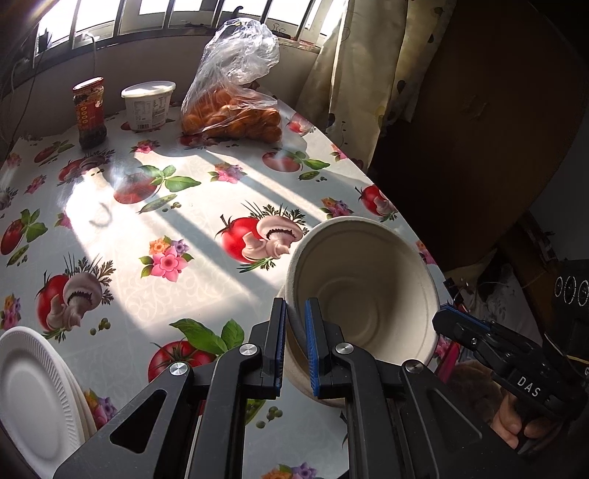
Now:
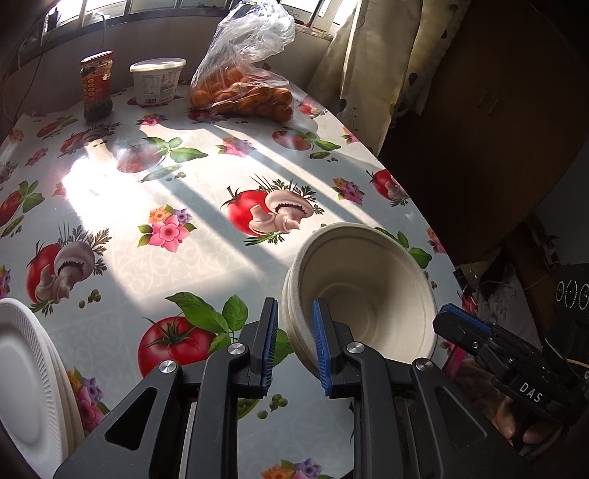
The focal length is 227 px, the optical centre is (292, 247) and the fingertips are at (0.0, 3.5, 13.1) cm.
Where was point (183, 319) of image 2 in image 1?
[186, 343]
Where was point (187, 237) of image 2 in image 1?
[185, 267]
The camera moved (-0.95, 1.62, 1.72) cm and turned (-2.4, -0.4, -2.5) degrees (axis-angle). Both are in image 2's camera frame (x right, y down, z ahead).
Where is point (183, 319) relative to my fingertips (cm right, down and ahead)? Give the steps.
Match in image 1: (186, 343)
Lens distortion: too large to triangulate
Depth by eye ≈ 15.6 cm
Right of the camera ≈ -8.6 cm
Down from the camera ≈ 5.7 cm
Offset = (right, down, depth) - fingertips = (-8.6, 5.7, 15.6) - (0.0, 3.5, 13.1) = (-8.6, 2.2, 2.5) cm
Would the fingertips close on that exact spot? no
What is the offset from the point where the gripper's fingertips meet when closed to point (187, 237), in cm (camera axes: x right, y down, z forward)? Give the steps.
Match in image 1: (185, 267)
Lens distortion: too large to triangulate
Depth by eye ≈ 19.7 cm
Right of the camera ≈ -10.0 cm
Down from the camera ≈ -1.0 cm
Offset = (right, down, depth) - fingertips = (-10.0, -1.0, 19.7) - (0.0, 3.5, 13.1) = (-10.0, -4.5, 6.6) cm
Would the fingertips close on that exact spot? no
